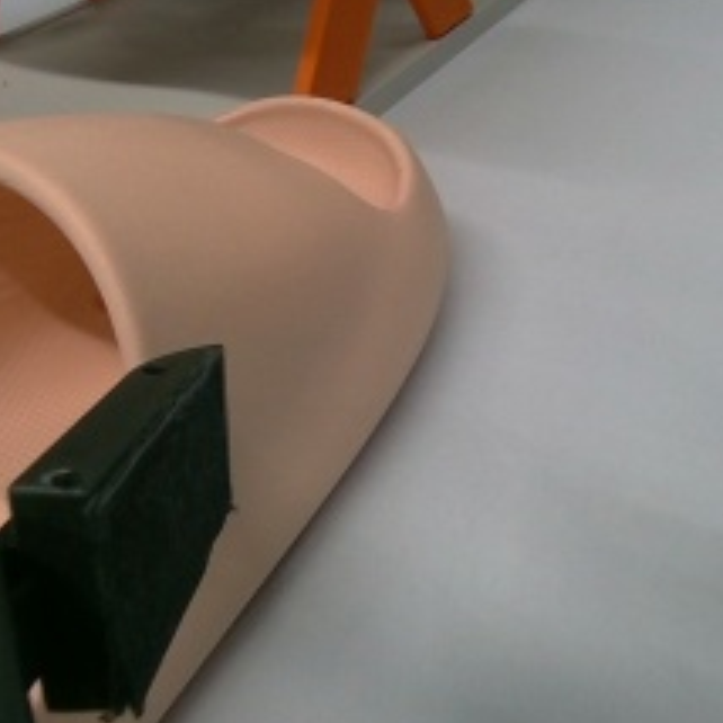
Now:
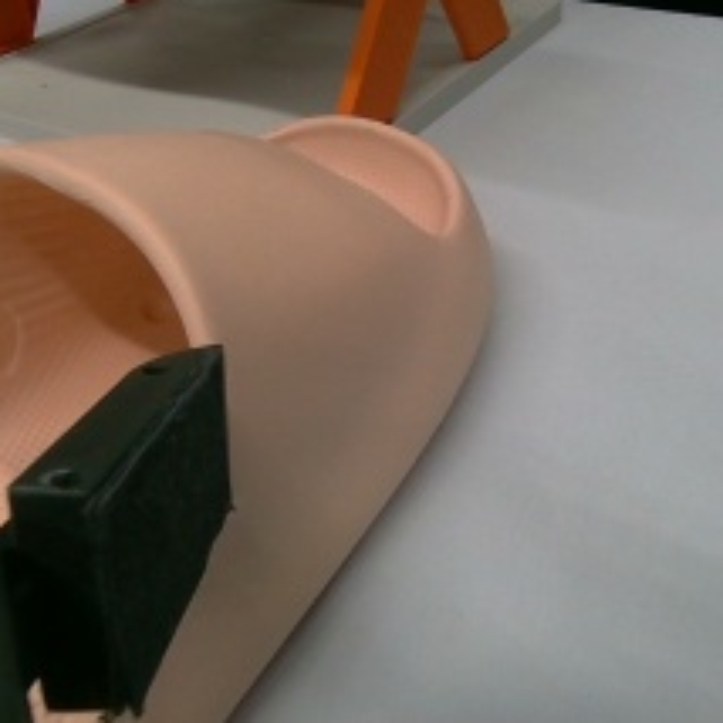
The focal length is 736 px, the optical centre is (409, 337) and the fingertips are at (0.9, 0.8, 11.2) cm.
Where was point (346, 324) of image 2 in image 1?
[287, 301]
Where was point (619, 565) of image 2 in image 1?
[584, 537]
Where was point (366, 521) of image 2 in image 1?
[320, 497]
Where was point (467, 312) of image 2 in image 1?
[421, 286]
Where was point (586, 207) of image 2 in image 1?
[547, 178]
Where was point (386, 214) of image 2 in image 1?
[335, 191]
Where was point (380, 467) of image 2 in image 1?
[330, 444]
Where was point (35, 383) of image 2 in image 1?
out of view
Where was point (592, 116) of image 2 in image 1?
[557, 89]
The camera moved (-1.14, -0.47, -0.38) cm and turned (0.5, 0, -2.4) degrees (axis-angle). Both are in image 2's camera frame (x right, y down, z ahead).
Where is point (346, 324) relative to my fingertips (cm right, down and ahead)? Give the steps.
In image 1: (287, 301)
Lens distortion: small
With the camera's turn undone = (287, 301) rotated by (-0.5, 0, 2.4) degrees = (289, 302)
Disparity in x = 289 − 346 = -57 px
Pixels from centre = 289 − 409 = -120 px
Depth = (focal length × move right − pixels from centre × move ahead) ÷ disparity = (736 × (-1.14) − (-120) × (-0.38)) ÷ (-57) = (-839.04 − 45.6) ÷ (-57) = -884.64 ÷ (-57) = 15.5 cm
Right of the camera = (x − centre x) × depth ÷ focal length = (346 − 409) × 15.5 ÷ 736 = -1.3 cm
Down from the camera = (y − centre y) × depth ÷ focal length = (324 − 337) × 15.5 ÷ 736 = -0.3 cm
From the fingertips = (right, down, depth) − fingertips = (-1.3, -0.3, 15.5) − (0.9, 0.8, 11.2) = (-2.2, -1.1, 4.3) cm
Between the fingers? no
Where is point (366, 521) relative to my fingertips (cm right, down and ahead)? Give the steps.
In image 1: (320, 497)
Lens distortion: small
With the camera's turn undone = (320, 497) rotated by (-0.5, 0, 2.4) degrees = (313, 500)
Disparity in x = 313 − 366 = -53 px
Pixels from centre = 313 − 409 = -96 px
Depth = (focal length × move right − pixels from centre × move ahead) ÷ disparity = (736 × (-1.14) − (-96) × (-0.38)) ÷ (-53) = (-839.04 − 36.48) ÷ (-53) = -875.52 ÷ (-53) = 16.5 cm
Right of the camera = (x − centre x) × depth ÷ focal length = (366 − 409) × 16.5 ÷ 736 = -1.0 cm
Down from the camera = (y − centre y) × depth ÷ focal length = (521 − 337) × 16.5 ÷ 736 = 4.1 cm
From the fingertips = (right, down, depth) − fingertips = (-1.0, 4.1, 16.5) − (0.9, 0.8, 11.2) = (-1.9, 3.3, 5.3) cm
Between the fingers? no
